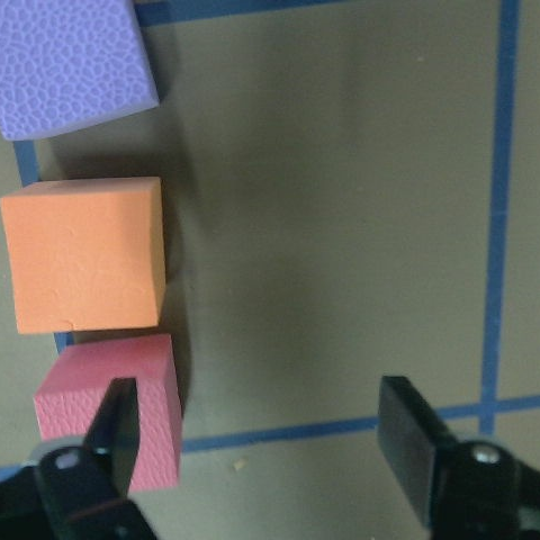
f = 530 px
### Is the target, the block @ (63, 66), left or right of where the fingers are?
Left

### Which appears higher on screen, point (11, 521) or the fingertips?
The fingertips

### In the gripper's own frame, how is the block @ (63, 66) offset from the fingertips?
Left: 70 millimetres / up: 103 millimetres / forward: 53 millimetres

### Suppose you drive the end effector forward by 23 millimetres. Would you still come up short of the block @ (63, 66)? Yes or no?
Yes

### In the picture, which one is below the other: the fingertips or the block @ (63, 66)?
The fingertips

